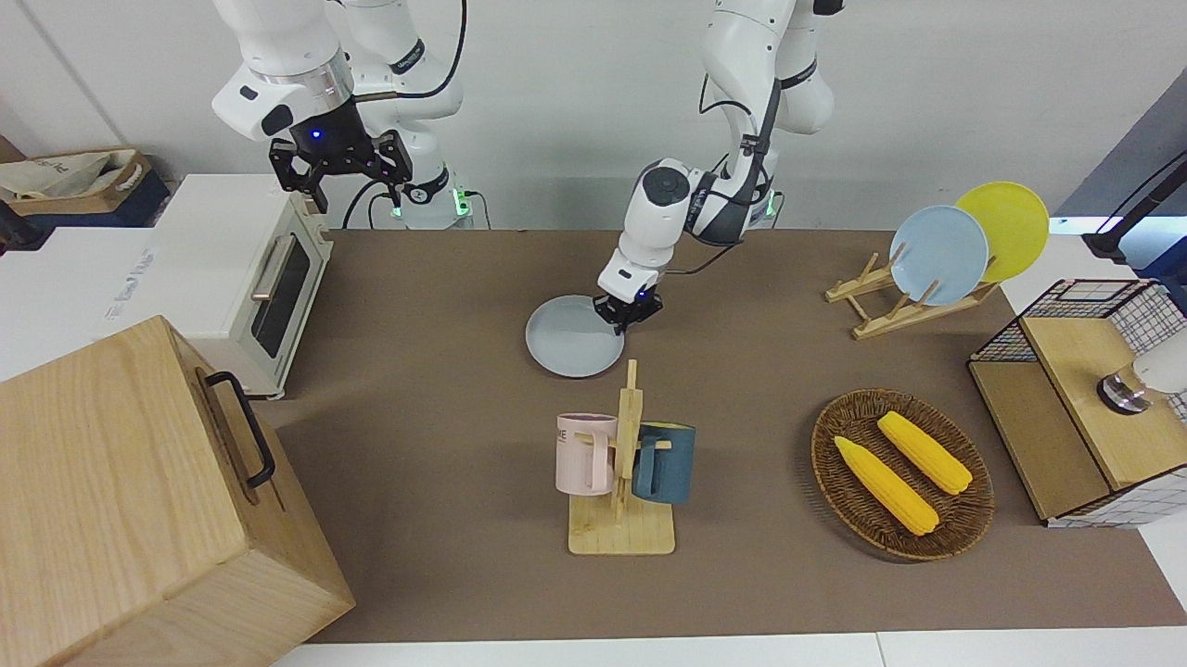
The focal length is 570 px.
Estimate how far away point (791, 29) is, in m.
0.992
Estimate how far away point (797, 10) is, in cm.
86.5
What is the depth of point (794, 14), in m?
0.878
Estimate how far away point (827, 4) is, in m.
0.840
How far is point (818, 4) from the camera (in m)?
0.840
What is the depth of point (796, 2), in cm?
85.4
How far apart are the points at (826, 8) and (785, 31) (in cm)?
15.8
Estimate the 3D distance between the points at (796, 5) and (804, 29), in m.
0.156
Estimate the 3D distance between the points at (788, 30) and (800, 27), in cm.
2.0
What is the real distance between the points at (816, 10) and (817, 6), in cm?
0.7
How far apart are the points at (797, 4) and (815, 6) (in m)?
0.027
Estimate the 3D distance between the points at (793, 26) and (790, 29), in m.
0.006
